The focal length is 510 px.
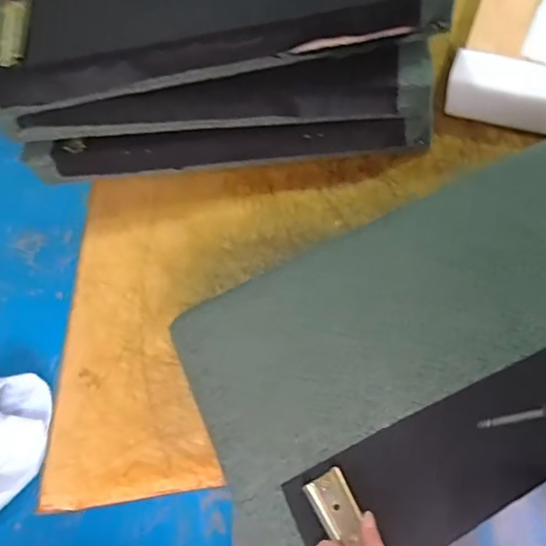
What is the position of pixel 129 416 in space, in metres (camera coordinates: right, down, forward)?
(-0.203, 0.215, 0.824)

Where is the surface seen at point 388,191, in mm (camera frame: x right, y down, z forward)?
(222, -154, 929)

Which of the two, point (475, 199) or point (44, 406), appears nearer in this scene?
point (475, 199)

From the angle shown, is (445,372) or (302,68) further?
(302,68)

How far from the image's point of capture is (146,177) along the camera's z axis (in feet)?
3.356

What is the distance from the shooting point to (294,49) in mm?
779

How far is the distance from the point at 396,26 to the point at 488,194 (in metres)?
0.298

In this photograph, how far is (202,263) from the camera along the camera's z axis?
3.043ft

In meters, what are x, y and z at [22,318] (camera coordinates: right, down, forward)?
(-0.759, 0.141, 1.789)

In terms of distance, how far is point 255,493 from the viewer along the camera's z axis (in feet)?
2.097

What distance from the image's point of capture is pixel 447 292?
685 millimetres

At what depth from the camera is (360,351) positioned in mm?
667

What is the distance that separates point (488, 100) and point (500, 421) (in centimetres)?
64.1

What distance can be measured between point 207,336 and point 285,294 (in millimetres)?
119

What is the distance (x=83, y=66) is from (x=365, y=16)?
421 millimetres

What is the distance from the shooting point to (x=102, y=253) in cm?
98.4

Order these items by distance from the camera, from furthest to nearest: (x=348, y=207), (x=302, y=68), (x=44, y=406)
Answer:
(x=44, y=406) → (x=348, y=207) → (x=302, y=68)

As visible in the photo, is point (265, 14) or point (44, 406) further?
point (44, 406)

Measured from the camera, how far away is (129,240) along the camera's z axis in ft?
3.236

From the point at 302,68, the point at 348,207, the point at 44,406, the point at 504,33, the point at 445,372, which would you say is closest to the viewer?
the point at 445,372

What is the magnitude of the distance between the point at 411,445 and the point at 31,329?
1454 mm

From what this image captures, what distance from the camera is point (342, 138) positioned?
36.63 inches

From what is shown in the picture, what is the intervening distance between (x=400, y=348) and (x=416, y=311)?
2.28 inches
